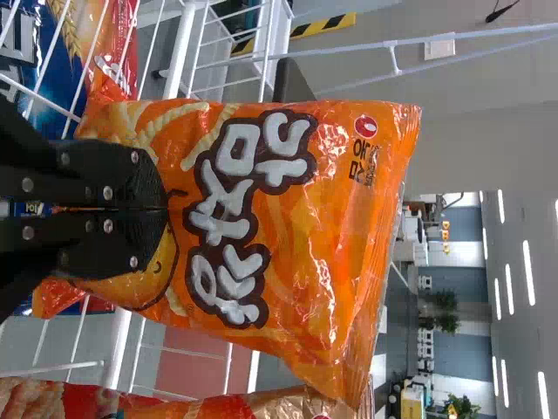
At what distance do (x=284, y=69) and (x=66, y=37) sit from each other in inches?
32.66

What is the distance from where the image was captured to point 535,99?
119.7 cm

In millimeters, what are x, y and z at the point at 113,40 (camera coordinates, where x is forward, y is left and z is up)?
(277, 138, 136)

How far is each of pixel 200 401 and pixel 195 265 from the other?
0.079 metres

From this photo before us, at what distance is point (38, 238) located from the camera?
0.331ft

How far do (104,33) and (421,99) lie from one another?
1342 mm

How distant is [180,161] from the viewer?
16.7 cm

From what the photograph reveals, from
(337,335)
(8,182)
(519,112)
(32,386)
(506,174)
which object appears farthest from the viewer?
(506,174)

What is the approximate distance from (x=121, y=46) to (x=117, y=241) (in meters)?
0.221

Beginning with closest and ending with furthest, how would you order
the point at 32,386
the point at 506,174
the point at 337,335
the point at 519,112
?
1. the point at 337,335
2. the point at 32,386
3. the point at 519,112
4. the point at 506,174

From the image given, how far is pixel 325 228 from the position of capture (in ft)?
0.477

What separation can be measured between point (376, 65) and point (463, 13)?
410 millimetres

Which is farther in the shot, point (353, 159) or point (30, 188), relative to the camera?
point (353, 159)

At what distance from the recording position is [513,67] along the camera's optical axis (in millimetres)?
1244

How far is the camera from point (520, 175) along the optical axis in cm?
159.1

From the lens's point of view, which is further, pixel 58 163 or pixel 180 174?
pixel 180 174

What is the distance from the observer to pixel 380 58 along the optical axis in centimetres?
147.9

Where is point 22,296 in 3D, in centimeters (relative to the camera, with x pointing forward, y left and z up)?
(10.0, 7.6, -2.6)

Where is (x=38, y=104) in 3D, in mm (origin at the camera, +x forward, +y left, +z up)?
(237, 170, 72)

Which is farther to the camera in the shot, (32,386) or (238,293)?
(32,386)

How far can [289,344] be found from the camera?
0.150 m

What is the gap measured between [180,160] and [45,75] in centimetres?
15.5

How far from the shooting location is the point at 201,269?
160 mm
